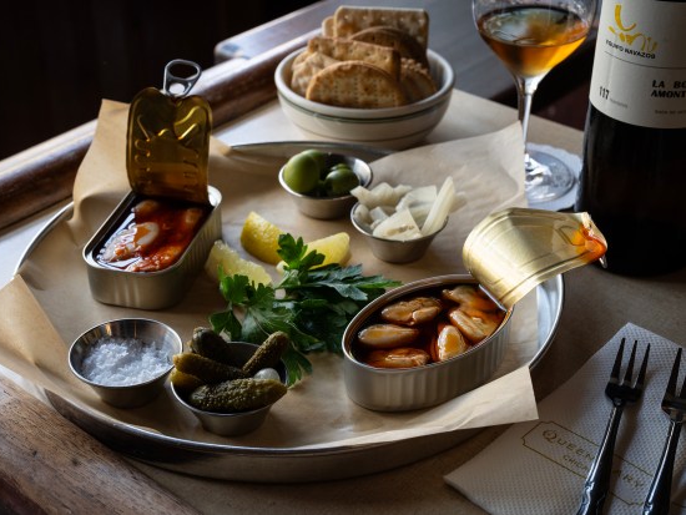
Depth reading at the spot at (520, 258)? 85.3 centimetres
Say how far the open sardine tin at (500, 276) is from the spot at (480, 57). 45.9 centimetres
Depth estimate for the tin of fish in tomato sauce at (160, 200), please. 100.7 centimetres
